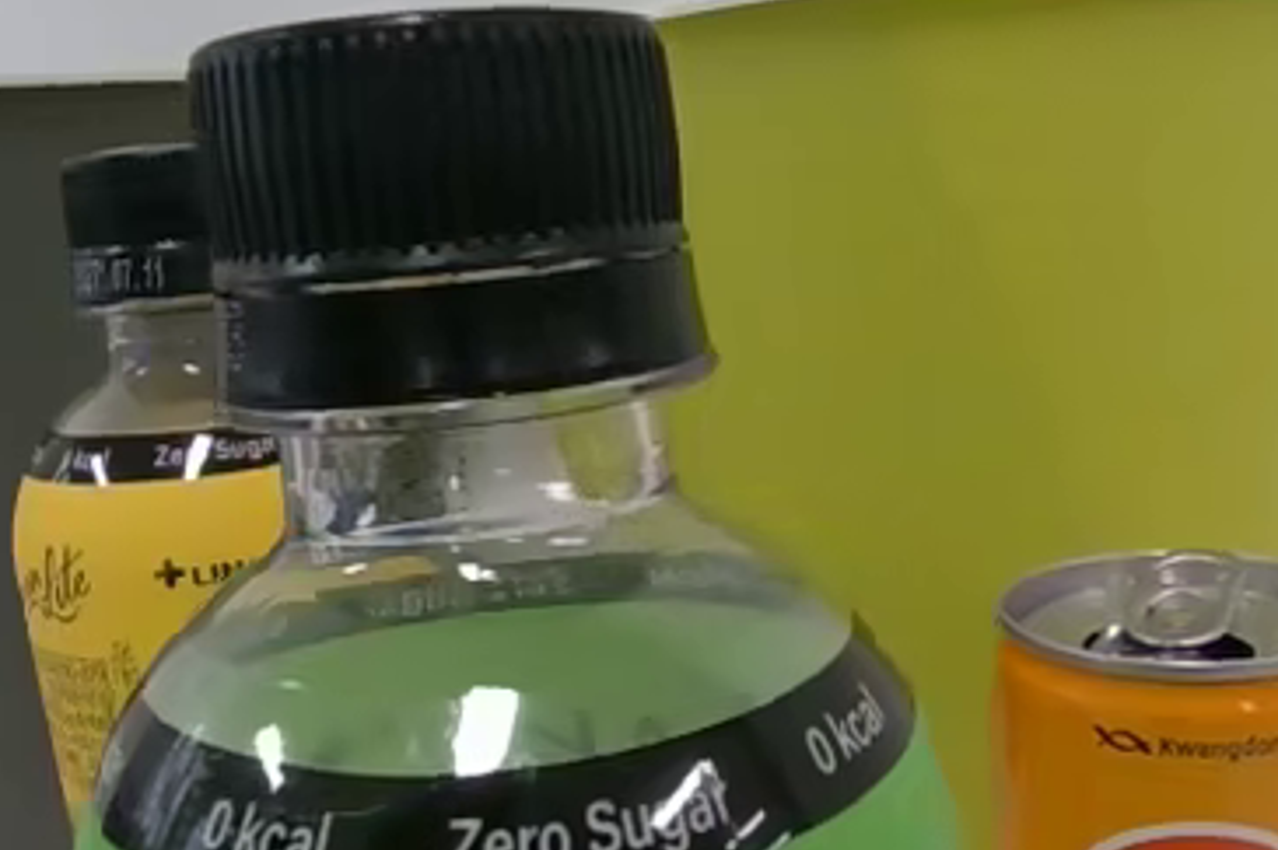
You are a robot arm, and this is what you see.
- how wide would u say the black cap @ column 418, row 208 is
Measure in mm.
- Just about 28 millimeters.
